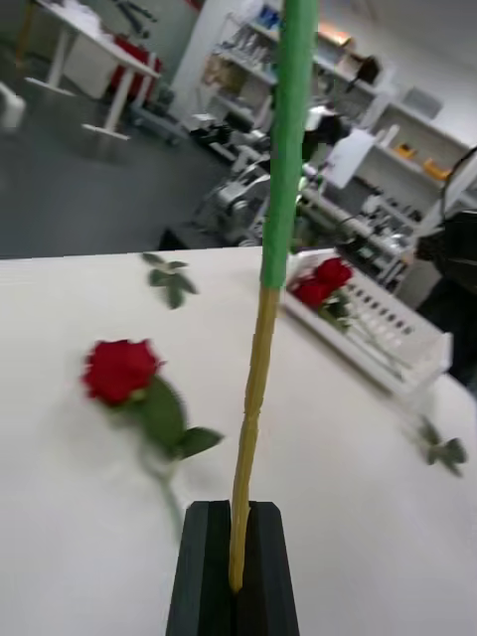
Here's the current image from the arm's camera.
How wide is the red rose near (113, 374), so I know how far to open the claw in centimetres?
7.1

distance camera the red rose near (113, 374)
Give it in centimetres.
37.2

